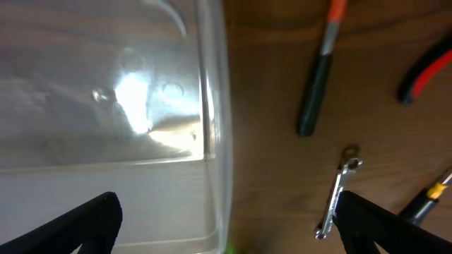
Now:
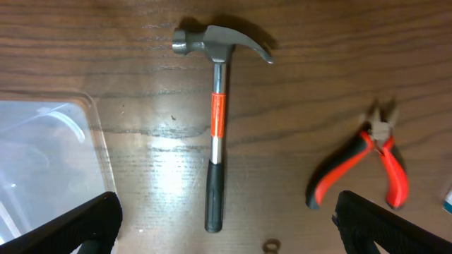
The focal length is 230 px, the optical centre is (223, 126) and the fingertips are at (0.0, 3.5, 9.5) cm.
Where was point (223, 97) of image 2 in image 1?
out of view
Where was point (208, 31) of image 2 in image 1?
out of view
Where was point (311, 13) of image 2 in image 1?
out of view
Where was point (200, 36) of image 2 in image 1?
out of view
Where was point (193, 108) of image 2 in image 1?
out of view
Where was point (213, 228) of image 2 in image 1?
[306, 130]
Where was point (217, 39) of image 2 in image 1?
out of view
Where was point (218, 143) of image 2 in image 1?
[333, 30]
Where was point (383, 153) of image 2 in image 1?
out of view
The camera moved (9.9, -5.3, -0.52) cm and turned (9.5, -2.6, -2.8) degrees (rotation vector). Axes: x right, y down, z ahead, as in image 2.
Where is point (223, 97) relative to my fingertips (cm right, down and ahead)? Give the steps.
Match in image 1: out of view, so can't triangulate
Estimated depth ≈ 16.3 cm
Right of the camera = (x − centre x) × depth ÷ focal length = (223 − 223) × 16.3 ÷ 230 = 0.0 cm
Down from the camera = (y − centre y) × depth ÷ focal length = (97 − 126) × 16.3 ÷ 230 = -2.1 cm
From the fingertips = (right, down, depth) − fingertips = (0.0, -2.1, 16.3) − (0.0, 3.5, 9.5) = (0.0, -5.6, 6.8) cm
Is that point where the fingertips would close? no
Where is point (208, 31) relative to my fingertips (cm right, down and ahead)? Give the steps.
Match in image 1: out of view, so can't triangulate
Estimated depth ≈ 14.6 cm
Right of the camera = (x − centre x) × depth ÷ focal length = (208 − 223) × 14.6 ÷ 230 = -1.0 cm
Down from the camera = (y − centre y) × depth ÷ focal length = (31 − 126) × 14.6 ÷ 230 = -6.0 cm
From the fingertips = (right, down, depth) − fingertips = (-1.0, -6.0, 14.6) − (0.0, 3.5, 9.5) = (-1.0, -9.5, 5.1) cm
Is that point where the fingertips would close? no
